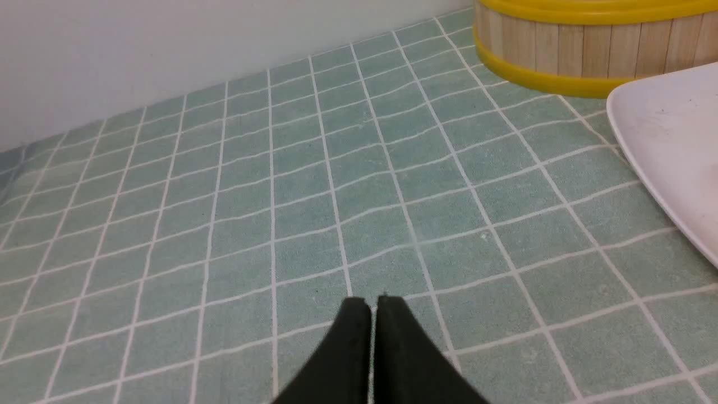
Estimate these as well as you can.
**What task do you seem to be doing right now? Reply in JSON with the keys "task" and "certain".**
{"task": "unclear; the gripper is over the table with nothing visibly held", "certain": false}

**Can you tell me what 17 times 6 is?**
17 times 6 is 102.

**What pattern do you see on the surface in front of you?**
It has a grid of thin white lines on a muted green background.

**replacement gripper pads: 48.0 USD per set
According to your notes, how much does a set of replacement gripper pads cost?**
48.0 USD

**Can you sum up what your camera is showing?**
A dark gripper is in front of a table with a checked green covering, with a pale plate partly visible at the right and a round, wood-slatted object with yellow bands at the top right.

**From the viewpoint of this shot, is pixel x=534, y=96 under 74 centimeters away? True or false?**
True.

